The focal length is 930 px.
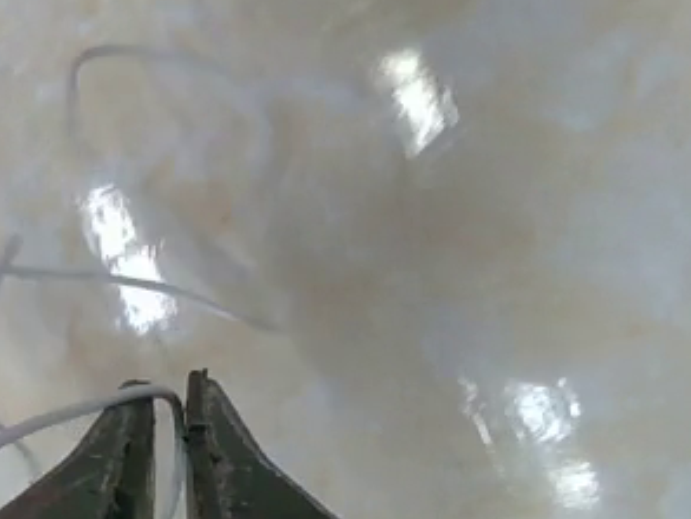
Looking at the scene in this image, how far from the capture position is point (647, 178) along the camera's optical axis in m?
0.16

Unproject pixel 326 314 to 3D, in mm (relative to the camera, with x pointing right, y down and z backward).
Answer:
(-4, 11, -184)

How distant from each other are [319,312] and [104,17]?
72 millimetres

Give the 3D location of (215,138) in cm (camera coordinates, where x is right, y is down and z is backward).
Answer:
(-2.6, -2.4, -17.9)

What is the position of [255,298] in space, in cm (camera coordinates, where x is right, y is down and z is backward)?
(-1.8, 0.8, -18.7)

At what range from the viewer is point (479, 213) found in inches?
6.71

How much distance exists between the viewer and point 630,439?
0.17m

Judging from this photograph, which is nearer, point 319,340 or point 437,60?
point 437,60

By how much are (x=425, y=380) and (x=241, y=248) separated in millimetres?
44

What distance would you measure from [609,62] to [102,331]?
0.11 m

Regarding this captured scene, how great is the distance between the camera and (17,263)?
20.0 centimetres

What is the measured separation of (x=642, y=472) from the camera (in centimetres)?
17.6

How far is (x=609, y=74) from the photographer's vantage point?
15.9 cm

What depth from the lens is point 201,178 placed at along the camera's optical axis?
0.18 m

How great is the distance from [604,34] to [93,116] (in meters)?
0.10

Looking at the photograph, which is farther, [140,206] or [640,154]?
[140,206]

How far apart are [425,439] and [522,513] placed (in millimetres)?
23

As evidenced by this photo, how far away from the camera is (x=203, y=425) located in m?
0.12

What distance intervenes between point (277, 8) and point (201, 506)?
0.10 m

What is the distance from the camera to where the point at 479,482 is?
185mm

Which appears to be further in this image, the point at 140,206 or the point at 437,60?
the point at 140,206
